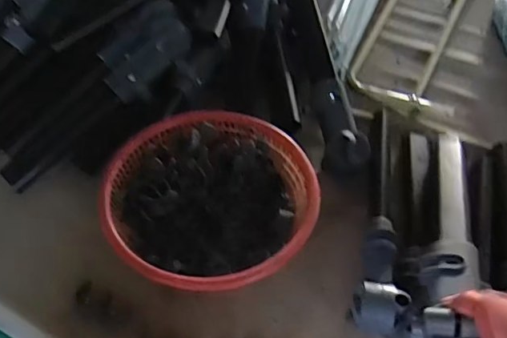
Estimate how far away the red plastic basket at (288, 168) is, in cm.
71.7
